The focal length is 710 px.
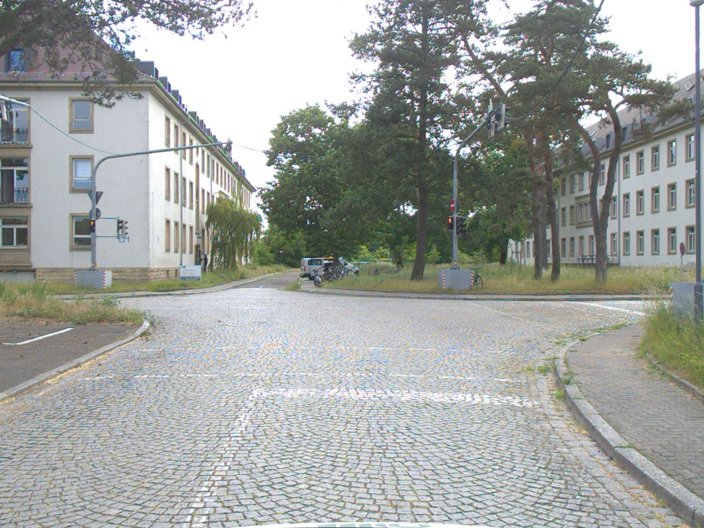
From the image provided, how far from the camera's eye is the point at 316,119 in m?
53.5

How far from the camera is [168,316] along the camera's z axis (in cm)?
1969

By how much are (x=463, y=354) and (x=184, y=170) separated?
154 ft

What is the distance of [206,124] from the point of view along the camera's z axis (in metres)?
69.8

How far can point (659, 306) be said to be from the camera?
1234 centimetres

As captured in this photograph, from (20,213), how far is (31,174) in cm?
246

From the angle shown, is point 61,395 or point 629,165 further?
point 629,165

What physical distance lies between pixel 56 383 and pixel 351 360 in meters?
4.18

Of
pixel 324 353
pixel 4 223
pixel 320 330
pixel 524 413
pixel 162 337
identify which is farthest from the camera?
pixel 4 223

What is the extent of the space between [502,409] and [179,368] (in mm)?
4782

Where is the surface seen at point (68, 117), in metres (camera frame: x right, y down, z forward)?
(-17.70, -8.71, 43.90)

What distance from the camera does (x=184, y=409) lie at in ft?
24.1

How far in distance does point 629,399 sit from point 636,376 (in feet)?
5.39

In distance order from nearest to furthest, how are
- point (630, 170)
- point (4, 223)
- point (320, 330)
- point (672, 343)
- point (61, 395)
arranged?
point (61, 395) < point (672, 343) < point (320, 330) < point (4, 223) < point (630, 170)

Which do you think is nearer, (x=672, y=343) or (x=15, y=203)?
(x=672, y=343)

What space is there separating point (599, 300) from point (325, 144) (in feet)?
98.3

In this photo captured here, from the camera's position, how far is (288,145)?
172 feet

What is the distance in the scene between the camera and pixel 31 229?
4373 centimetres

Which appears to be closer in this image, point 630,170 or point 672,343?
point 672,343

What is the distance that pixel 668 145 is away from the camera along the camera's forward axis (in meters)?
60.5

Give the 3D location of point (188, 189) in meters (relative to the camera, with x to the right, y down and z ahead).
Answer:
(-13.18, -5.72, 57.05)

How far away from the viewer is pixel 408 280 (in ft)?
129

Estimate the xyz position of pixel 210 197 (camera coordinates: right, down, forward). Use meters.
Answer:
(-13.63, -6.12, 68.35)
